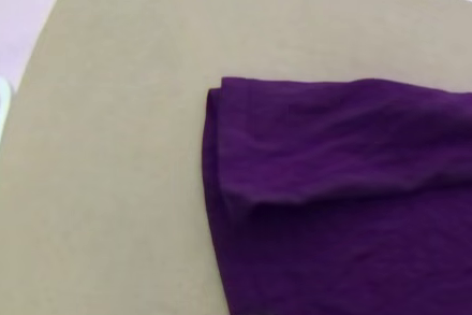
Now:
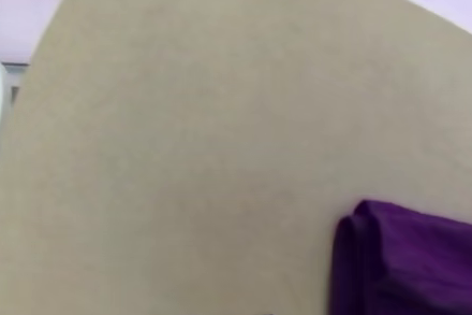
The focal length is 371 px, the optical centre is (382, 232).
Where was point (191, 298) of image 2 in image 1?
[117, 162]
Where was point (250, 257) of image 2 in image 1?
[154, 131]
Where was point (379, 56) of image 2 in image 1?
[242, 2]
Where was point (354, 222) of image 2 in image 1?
[220, 94]
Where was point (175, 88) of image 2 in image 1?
[109, 55]
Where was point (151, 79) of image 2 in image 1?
[96, 55]
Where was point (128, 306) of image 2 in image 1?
[80, 176]
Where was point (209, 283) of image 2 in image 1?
[128, 151]
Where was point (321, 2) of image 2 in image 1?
out of view
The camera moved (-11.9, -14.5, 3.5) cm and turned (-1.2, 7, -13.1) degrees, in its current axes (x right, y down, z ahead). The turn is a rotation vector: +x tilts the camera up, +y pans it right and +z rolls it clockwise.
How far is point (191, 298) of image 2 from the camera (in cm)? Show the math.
Same point in image 1: (117, 162)
Lens distortion: too large to triangulate
Depth by eye ≈ 17.4 cm
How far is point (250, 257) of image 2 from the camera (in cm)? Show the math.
Same point in image 1: (154, 131)
Lens distortion: too large to triangulate
Depth by eye ≈ 19.3 cm
